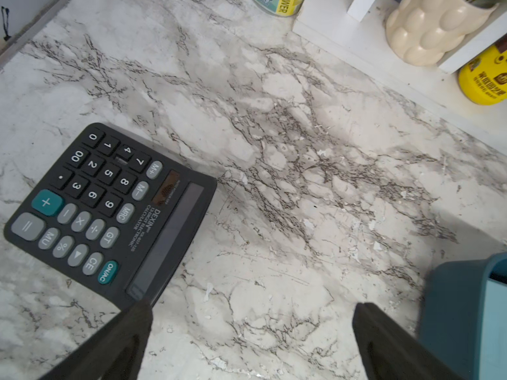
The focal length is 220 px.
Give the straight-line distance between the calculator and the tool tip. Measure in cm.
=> 15.7
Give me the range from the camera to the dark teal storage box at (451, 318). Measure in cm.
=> 21.2
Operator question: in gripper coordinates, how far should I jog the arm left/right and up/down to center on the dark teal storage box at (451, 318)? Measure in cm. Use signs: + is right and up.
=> +19.4, -11.3
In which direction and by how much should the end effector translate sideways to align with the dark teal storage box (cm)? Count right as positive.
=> +19.4
